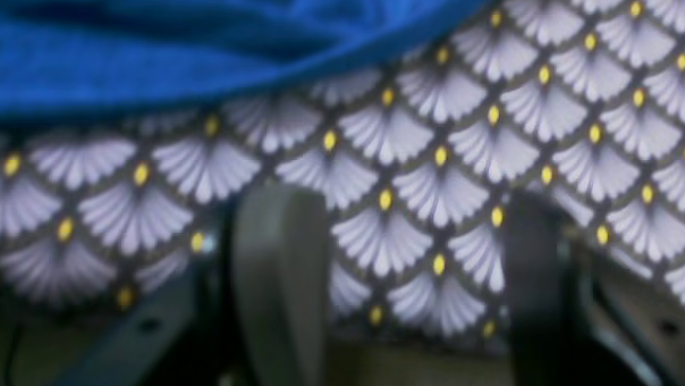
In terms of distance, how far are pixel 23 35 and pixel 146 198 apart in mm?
69

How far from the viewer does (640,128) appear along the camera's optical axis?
23.0 centimetres

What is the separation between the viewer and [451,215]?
0.21m

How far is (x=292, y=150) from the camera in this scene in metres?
0.22

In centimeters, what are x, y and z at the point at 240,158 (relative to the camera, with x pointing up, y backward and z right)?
(1.0, -21.5, -3.3)

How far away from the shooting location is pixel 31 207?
0.20 meters

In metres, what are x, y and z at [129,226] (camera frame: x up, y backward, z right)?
(-0.011, -0.202, -0.065)

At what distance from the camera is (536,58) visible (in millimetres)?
236

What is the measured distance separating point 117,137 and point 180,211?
0.106ft

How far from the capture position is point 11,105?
0.696ft

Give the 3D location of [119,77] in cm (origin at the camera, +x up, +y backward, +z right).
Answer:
(3.6, -22.0, -7.2)

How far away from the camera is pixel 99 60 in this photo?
0.727 feet

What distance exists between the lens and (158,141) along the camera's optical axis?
0.704ft

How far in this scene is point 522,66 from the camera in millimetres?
234

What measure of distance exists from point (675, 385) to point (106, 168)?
7.31 inches

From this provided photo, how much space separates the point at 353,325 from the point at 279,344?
117mm

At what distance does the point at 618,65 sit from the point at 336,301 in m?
0.14

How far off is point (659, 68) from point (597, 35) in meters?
0.03
